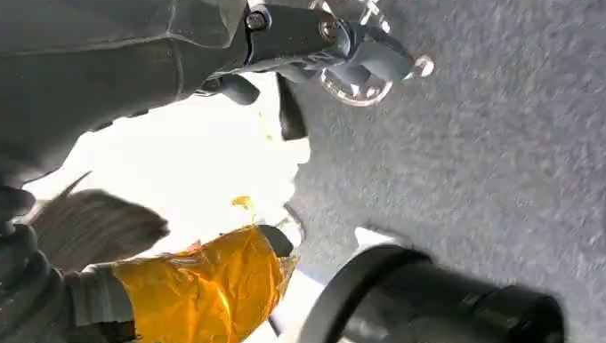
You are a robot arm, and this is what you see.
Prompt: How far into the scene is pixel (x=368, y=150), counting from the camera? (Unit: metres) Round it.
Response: 0.83

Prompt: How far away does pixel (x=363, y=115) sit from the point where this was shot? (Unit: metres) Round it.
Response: 0.80

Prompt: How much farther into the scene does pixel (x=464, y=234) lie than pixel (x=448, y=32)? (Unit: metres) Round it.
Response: 0.15

